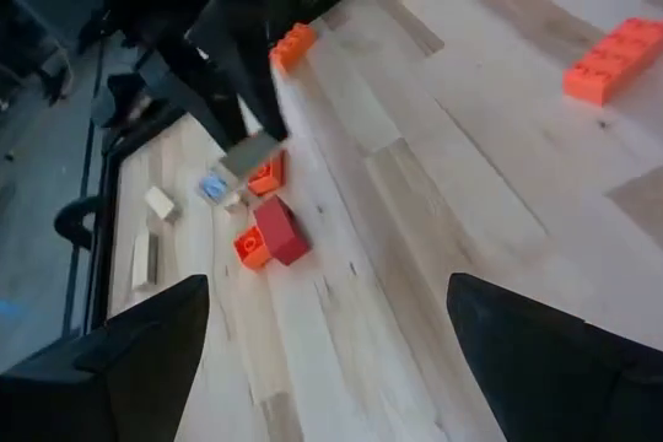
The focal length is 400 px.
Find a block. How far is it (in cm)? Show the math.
Position in the image: (624, 54)
Opposite edges: (601, 40), (633, 77)
Size in pixels = sqrt((633 - 601)**2 + (77 - 40)**2) = 49 px
True size ~ 3.7 cm
Distance = focal length * true size / size in pixels = 400 * 3.7 / 49 = 30.2 cm
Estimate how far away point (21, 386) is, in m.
0.044
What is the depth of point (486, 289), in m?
0.093
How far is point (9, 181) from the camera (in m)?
3.577
